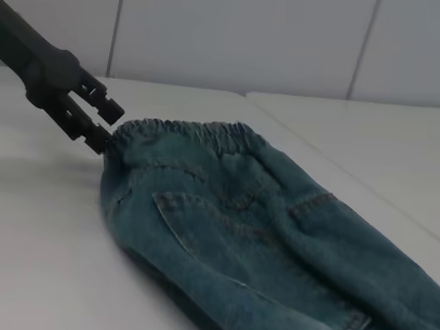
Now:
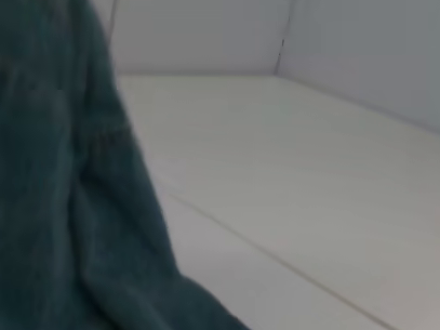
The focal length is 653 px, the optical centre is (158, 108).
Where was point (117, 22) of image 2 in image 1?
[367, 50]
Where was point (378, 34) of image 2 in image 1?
out of view
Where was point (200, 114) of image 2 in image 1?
out of view
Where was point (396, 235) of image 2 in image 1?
out of view
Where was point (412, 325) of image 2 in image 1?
out of view
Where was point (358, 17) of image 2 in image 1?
out of view
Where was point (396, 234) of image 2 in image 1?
out of view
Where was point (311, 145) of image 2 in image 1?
out of view
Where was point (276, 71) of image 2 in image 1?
out of view
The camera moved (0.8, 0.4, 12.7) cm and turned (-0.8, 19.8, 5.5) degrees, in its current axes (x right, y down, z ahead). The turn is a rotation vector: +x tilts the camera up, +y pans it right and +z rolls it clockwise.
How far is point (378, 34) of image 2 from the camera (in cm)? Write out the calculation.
Match in image 1: out of view, so can't triangulate
Depth ≈ 99.3 cm
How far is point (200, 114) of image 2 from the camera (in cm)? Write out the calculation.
Match in image 1: out of view, so can't triangulate
Depth ≈ 81.4 cm
